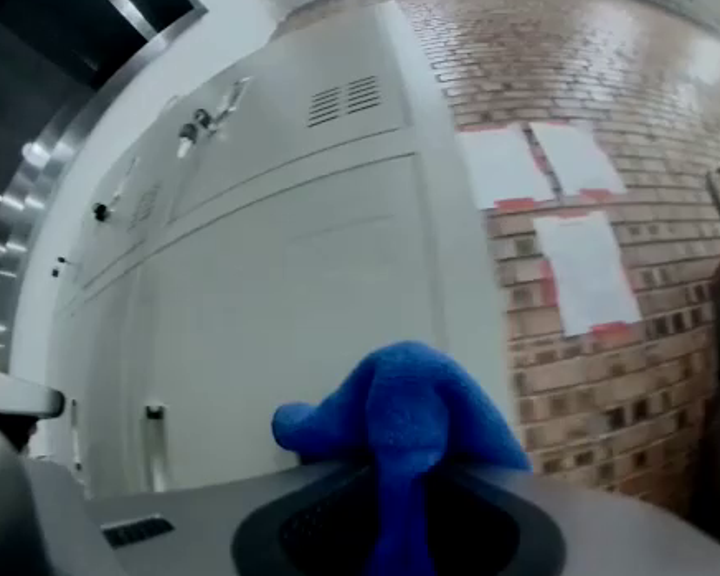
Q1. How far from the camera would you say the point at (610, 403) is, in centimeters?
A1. 32.9

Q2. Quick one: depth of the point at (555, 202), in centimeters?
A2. 51.2

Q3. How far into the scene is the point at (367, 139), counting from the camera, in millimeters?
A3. 179

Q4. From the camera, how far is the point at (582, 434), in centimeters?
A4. 33.2

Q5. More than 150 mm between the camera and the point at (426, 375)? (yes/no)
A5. No.

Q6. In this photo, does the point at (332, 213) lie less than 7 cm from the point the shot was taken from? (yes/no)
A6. No.

